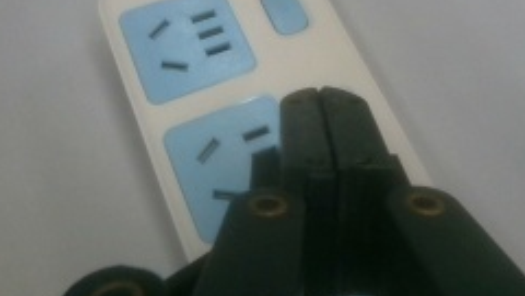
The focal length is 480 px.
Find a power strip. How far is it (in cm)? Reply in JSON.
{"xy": [228, 36], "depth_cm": 14.9}
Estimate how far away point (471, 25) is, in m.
0.197
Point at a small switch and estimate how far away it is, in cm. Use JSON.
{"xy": [283, 5], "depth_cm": 15.6}
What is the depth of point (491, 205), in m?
0.167
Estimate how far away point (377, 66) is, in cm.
18.5
